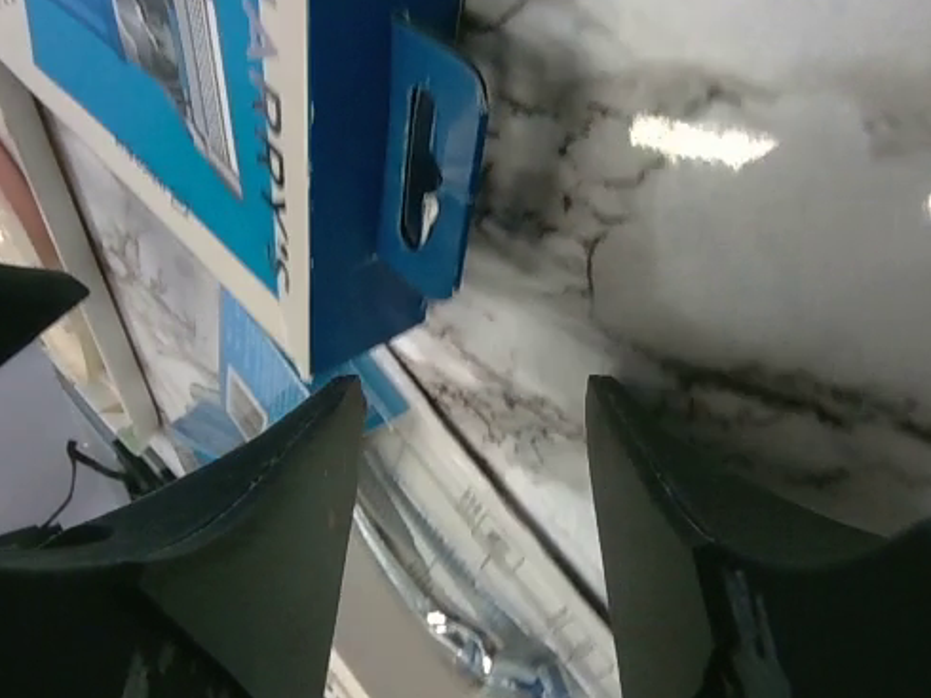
Gripper aimed at the blue box located at [228, 6], within 4 cm? (Y/N) -> N
The blue box located at [228, 6] — how far ahead of the fingertips along the approach axis? Reply in plain English. -> Depth-wise, along the approach, the blue box located at [228, 6] lies in front of the fingers by 4.4 cm.
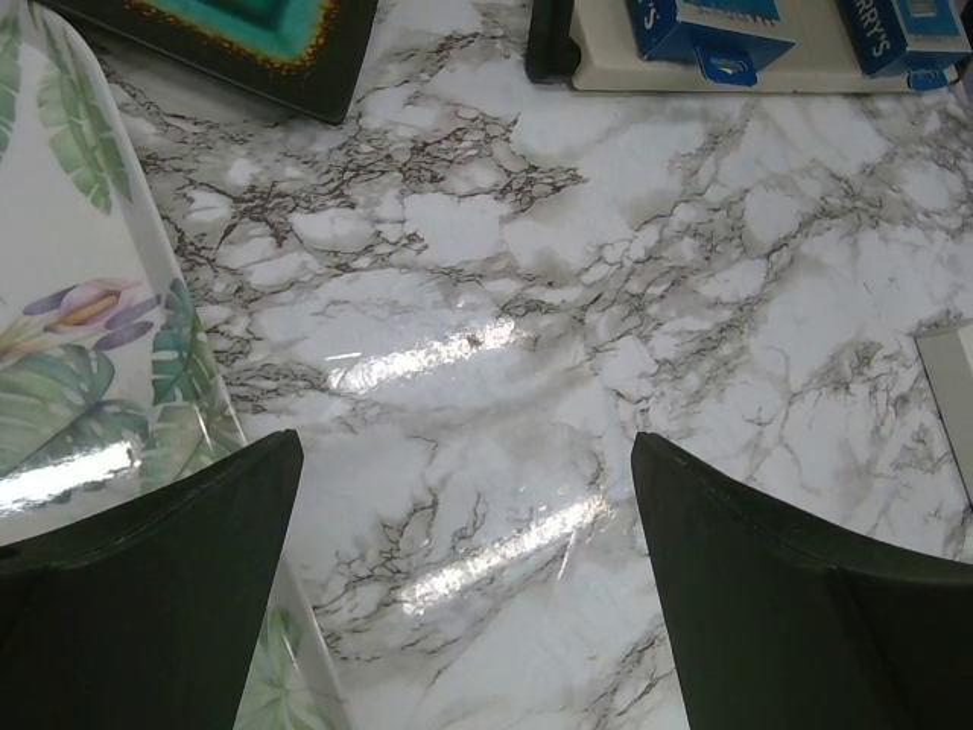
The box located at [735, 38] — how far ahead of the fingertips along the approach axis? Reply in plain English. -> Depth-wise, along the approach, the box located at [735, 38] lies in front of the fingers by 31.5 cm.
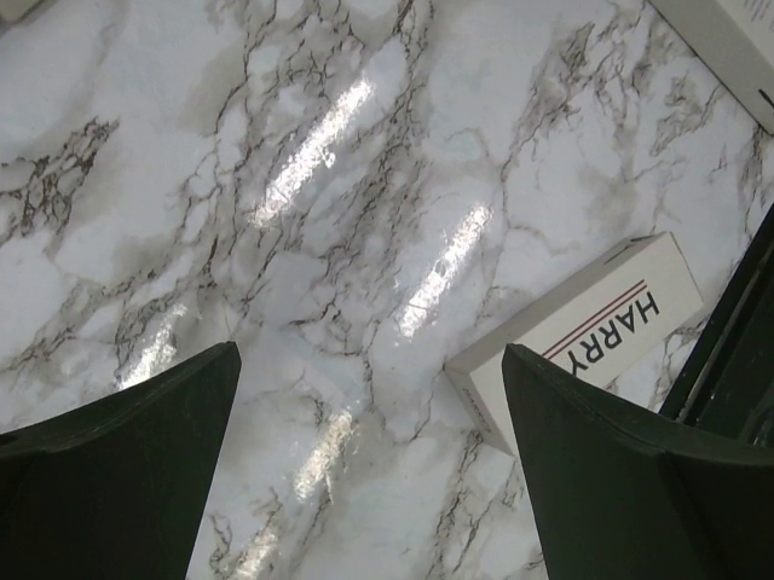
The white box located at [600, 320] — how far ahead of the fingertips along the approach axis? Reply in plain English. -> Depth-wise, along the approach, the white box located at [600, 320] lies in front of the fingers by 8.7 cm.
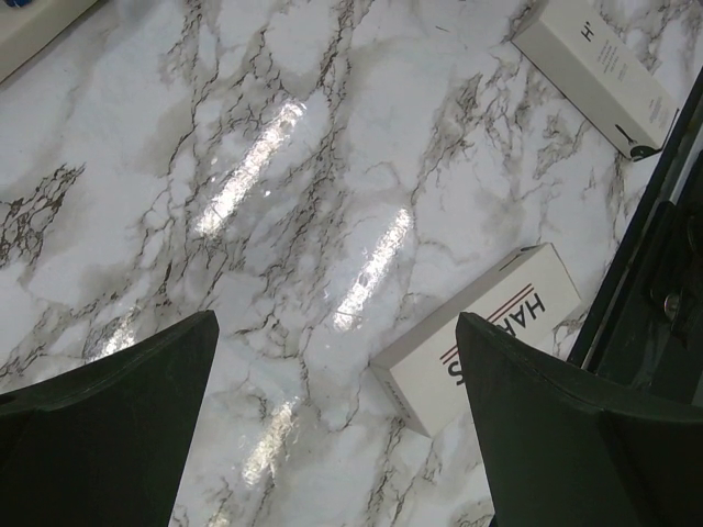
The white box located at [565, 37] — how far ahead of the fingertips along the approach axis? Reply in plain English. -> Depth-wise, along the approach, the white box located at [565, 37] lies in front of the fingers by 29.2 cm.
